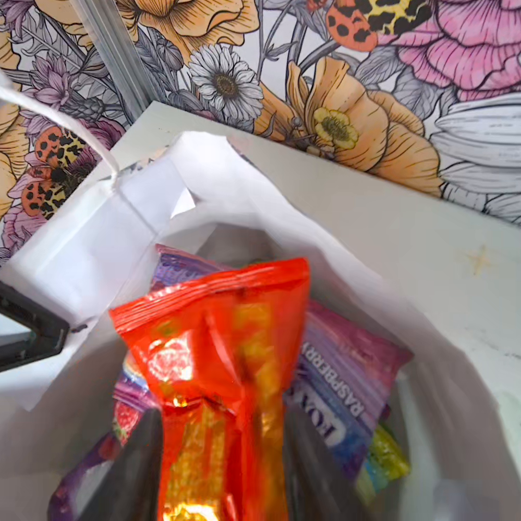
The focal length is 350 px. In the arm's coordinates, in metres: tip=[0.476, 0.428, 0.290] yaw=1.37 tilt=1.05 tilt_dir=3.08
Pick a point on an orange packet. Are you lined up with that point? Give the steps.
Orange packet: pixel (213, 335)
Where the gripper would land if it went straight down: (243, 429)
Offset right in the picture ≈ -0.010 m
Offset up in the picture ≈ 0.029 m
Picture right, in the arm's axes = (cos(yaw), sin(yaw)) = (cos(1.37), sin(1.37)) = (0.199, 0.980)
Picture up, in the arm's axes = (-sin(yaw), cos(yaw)) = (-0.980, 0.199)
Move = offset right × picture right + offset up × picture up = -0.010 × (0.199, 0.980) + 0.029 × (-0.980, 0.199) = (-0.030, -0.004) m
Target = tip + move = (0.476, 0.428) + (-0.030, -0.004) = (0.446, 0.424) m
Distance to move = √((-0.030)² + (-0.004)²) = 0.030 m
Lined up (within 0.02 m)? 0.030 ≥ 0.02, so no
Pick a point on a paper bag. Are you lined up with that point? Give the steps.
Paper bag: pixel (94, 254)
Where the gripper would land if it went straight down: (243, 429)
Offset right in the picture ≈ -0.077 m
Offset up in the picture ≈ 0.074 m
Picture right, in the arm's axes = (cos(yaw), sin(yaw)) = (cos(1.37), sin(1.37)) = (0.199, 0.980)
Picture up, in the arm's axes = (-sin(yaw), cos(yaw)) = (-0.980, 0.199)
Move = offset right × picture right + offset up × picture up = -0.077 × (0.199, 0.980) + 0.074 × (-0.980, 0.199) = (-0.088, -0.061) m
Target = tip + move = (0.476, 0.428) + (-0.088, -0.061) = (0.388, 0.367) m
Distance to move = √((-0.088)² + (-0.061)²) = 0.107 m
Lined up (within 0.02 m)? 0.107 ≥ 0.02, so no
